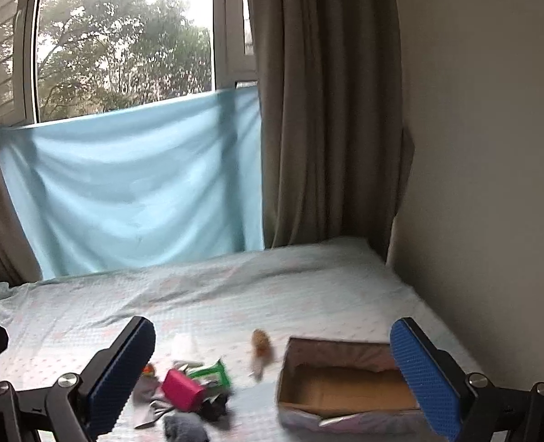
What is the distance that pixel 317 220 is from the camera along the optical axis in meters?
1.091

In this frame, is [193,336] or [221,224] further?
[221,224]

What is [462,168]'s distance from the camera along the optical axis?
700 millimetres

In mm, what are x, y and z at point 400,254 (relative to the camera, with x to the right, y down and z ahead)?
(548, 136, 1097)

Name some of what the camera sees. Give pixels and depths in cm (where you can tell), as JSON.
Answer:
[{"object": "wall", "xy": [520, 158]}, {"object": "open cardboard box", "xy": [343, 389], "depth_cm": 51.1}]

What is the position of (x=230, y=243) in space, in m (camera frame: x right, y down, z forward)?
(-0.191, 0.105, 1.270)

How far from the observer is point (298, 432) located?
1.442ft

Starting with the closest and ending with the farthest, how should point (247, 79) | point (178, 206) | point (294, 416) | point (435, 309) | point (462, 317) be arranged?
point (294, 416) < point (462, 317) < point (435, 309) < point (247, 79) < point (178, 206)

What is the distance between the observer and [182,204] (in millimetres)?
1157

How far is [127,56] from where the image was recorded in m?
0.899

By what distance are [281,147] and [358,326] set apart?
0.619 m

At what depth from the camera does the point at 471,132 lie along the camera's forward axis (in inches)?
24.85

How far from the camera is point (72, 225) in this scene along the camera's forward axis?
41.40 inches

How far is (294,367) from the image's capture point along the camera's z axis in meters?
0.565

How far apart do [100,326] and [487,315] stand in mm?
1189

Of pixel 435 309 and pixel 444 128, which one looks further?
pixel 435 309

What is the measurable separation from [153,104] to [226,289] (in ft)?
2.533

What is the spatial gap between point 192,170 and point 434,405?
1.148 m
